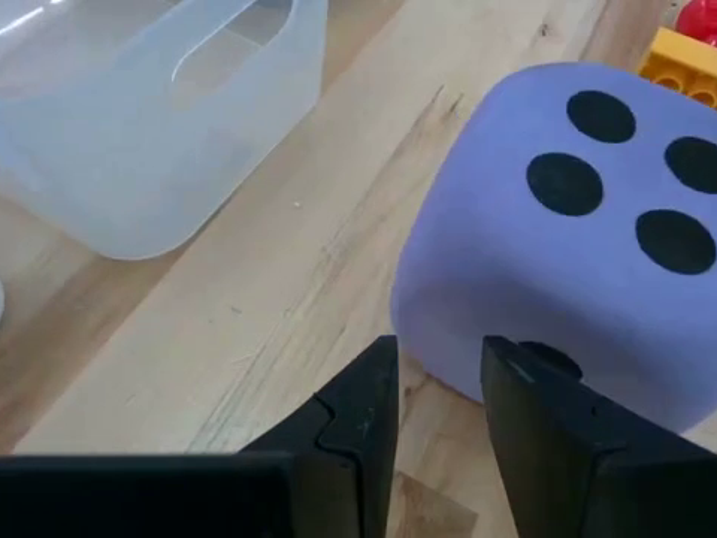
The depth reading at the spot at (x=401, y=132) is 21.5 cm.
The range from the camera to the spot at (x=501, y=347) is 9.5 cm.
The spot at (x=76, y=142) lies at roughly 12.3 cm from the camera.
